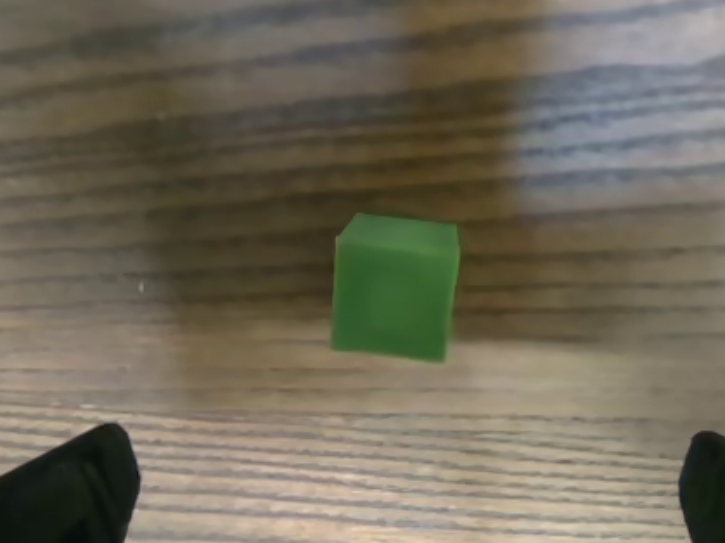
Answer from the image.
**So how far away from us is the green cube near (395, 287) in this picture?**
12.2 centimetres

**So how far away from us is the spot at pixel (722, 301) in this picture?**
13.8 centimetres

**So how far away from us is the spot at pixel (357, 64) in this picture?**
13.5 centimetres

